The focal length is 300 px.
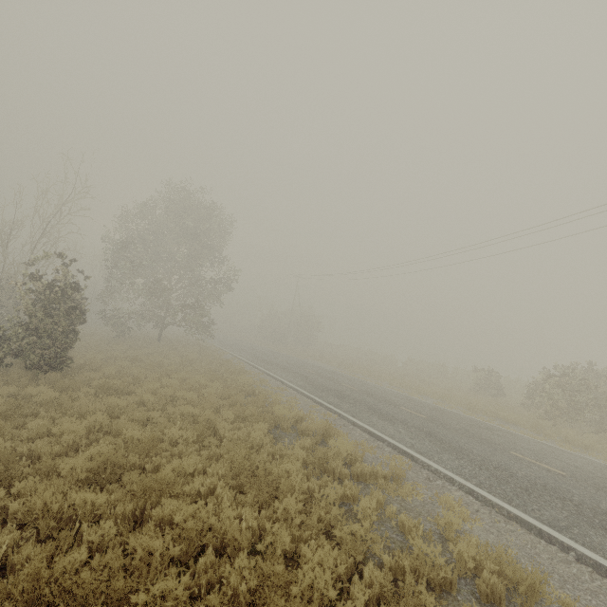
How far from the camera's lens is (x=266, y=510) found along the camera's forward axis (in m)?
5.38

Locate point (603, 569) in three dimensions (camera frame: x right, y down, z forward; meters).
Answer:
(5.04, 4.47, 5.10)

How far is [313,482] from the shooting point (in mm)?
6496

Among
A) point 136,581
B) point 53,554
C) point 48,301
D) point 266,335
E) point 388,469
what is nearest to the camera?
point 136,581

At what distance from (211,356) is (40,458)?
18.7 metres

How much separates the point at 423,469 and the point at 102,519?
24.3 feet

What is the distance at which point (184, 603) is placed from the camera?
12.3ft

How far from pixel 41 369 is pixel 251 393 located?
8083 mm

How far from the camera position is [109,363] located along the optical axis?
16.2 m

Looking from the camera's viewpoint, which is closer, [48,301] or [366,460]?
[366,460]

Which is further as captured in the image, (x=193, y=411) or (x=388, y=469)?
(x=193, y=411)

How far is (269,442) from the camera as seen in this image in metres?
8.90

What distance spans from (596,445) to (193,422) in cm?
1598

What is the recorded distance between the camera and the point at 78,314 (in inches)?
493

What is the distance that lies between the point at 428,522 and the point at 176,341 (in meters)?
26.6

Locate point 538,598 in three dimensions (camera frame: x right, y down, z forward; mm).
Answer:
(3384, 4259, 4375)

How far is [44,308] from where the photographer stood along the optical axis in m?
11.4

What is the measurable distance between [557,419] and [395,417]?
8.93 m

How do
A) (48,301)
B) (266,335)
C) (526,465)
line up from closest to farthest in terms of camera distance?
(526,465), (48,301), (266,335)

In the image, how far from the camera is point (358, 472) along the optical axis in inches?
284

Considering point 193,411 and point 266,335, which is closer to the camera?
point 193,411
